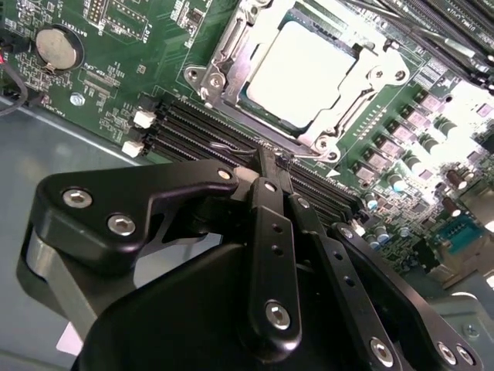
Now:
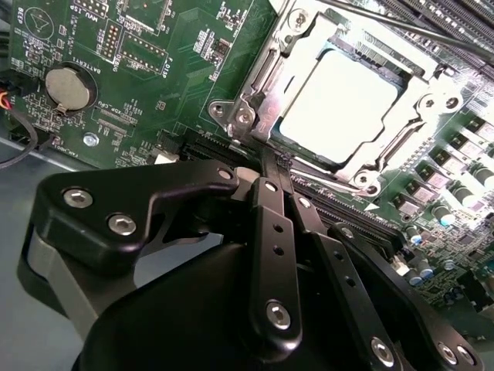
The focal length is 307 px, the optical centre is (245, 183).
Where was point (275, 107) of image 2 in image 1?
[243, 73]
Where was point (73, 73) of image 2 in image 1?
[62, 34]
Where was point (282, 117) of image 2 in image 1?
[248, 82]
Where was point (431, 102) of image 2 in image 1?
[381, 73]
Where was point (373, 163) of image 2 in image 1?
[332, 130]
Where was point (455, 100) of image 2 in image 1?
[403, 73]
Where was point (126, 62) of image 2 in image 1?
[110, 26]
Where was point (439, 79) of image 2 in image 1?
[387, 52]
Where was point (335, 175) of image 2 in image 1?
[298, 140]
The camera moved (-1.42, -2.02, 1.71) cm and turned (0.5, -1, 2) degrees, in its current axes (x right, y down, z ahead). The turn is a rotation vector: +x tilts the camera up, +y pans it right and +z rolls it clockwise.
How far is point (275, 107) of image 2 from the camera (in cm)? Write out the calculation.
Same point in image 1: (243, 73)
Lens distortion: small
Corrected for the turn = (243, 73) rotated by (-0.5, 1, -2) degrees = (245, 76)
Parallax in y = 76 − 107 = -31 px
Pixels from centre = 76 − 183 = -107 px
Depth = (focal length × move down − pixels from centre × move ahead) / parallax = (307 × (-2.02) − (-107) × 1.71) / (-31) = (-620.14 − (-182.97)) / (-31) = -437.17 / (-31) = 14.1 cm
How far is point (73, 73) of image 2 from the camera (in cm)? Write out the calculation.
Same point in image 1: (62, 34)
Lens distortion: small
Corrected for the turn = (62, 34) rotated by (-0.5, 1, -2) degrees = (65, 45)
Parallax in y = 45 − 73 = -28 px
Pixels from centre = 45 − 183 = -138 px
Depth = (focal length × move down − pixels from centre × move ahead) / parallax = (307 × (-2.02) − (-138) × 1.71) / (-28) = (-620.14 − (-235.98)) / (-28) = -384.16 / (-28) = 13.7 cm
